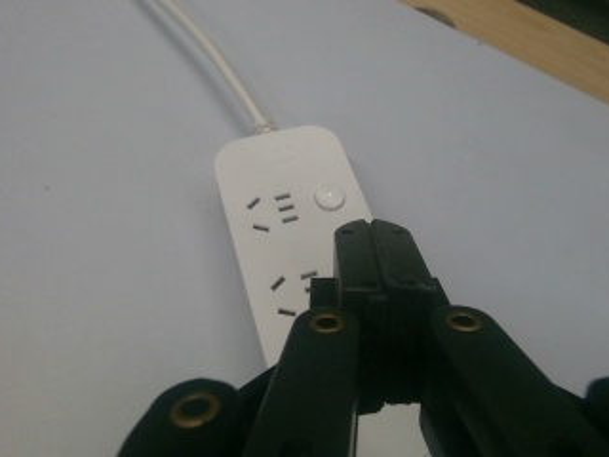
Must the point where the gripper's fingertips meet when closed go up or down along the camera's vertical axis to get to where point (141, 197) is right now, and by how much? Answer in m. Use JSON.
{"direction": "up", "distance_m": 0.024}

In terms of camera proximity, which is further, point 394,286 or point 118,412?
point 118,412

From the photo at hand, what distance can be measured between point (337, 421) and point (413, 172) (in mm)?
213

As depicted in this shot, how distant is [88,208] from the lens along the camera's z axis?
225 millimetres

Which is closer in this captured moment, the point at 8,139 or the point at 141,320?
the point at 141,320

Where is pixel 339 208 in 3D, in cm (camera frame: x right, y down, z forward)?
(1.7, -1.0, 19.8)

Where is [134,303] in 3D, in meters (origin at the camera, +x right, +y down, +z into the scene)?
(-0.083, 0.037, 0.205)

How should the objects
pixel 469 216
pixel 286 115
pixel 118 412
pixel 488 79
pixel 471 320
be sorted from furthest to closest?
pixel 488 79 → pixel 286 115 → pixel 469 216 → pixel 118 412 → pixel 471 320

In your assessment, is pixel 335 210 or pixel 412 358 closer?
pixel 412 358

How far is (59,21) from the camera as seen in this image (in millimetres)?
282

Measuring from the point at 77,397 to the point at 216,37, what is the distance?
9.04 inches

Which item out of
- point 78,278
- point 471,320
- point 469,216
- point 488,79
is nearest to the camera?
point 471,320

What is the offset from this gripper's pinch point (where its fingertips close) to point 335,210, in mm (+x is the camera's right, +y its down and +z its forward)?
(1, -15, 86)

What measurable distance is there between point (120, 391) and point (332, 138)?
15.7 centimetres

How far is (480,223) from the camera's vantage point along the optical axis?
0.235m

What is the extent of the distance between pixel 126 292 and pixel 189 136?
9.7 centimetres

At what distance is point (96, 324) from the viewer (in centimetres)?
20.0

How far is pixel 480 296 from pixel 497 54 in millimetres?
187

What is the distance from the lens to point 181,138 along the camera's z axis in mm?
248

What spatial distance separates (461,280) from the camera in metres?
0.219

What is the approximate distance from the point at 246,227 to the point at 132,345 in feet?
0.254

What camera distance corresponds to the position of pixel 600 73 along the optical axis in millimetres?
313

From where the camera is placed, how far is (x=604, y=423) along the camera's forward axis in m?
0.053

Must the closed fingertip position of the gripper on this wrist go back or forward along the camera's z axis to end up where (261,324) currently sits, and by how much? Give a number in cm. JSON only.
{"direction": "forward", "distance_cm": 6.1}

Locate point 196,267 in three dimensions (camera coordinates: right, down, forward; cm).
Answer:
(-5.5, 2.0, 21.4)

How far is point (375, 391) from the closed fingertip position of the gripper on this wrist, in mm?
42

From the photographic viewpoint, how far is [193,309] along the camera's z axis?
205 millimetres
